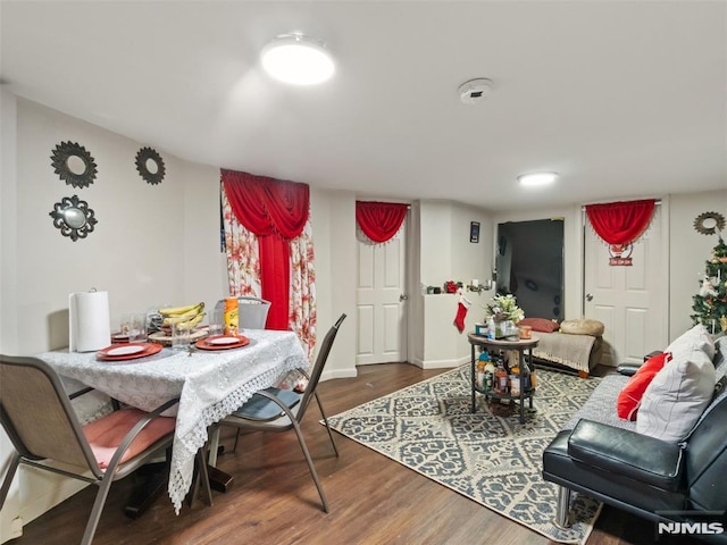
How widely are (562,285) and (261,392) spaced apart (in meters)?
4.54

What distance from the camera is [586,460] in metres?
1.59

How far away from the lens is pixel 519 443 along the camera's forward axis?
254 cm

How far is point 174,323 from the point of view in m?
2.10

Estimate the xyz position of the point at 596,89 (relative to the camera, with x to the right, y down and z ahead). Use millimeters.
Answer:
(1136, -893, 1685)

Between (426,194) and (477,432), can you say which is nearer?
(477,432)

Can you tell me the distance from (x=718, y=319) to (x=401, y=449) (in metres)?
3.41

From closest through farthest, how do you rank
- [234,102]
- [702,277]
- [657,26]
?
[657,26] < [234,102] < [702,277]

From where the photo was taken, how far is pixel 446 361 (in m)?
4.46

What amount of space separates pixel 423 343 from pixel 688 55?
3.54 metres

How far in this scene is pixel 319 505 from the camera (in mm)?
1905

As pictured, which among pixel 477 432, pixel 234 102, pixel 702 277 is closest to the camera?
pixel 234 102

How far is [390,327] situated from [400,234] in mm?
1251

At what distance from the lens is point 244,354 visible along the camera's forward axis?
1.86 m

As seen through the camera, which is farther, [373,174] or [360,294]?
[360,294]

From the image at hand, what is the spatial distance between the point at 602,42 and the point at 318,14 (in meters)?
1.08

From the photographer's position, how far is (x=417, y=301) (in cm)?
453

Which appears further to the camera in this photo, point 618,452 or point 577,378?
point 577,378

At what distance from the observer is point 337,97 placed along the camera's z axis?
5.77ft

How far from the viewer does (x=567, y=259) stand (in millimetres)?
4832

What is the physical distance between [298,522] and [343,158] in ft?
7.96

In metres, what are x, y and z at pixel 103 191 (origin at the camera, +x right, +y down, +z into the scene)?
(-1.66, -0.52, 2.21)

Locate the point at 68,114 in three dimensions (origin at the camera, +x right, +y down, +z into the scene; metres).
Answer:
(-1.69, -0.91, 1.99)
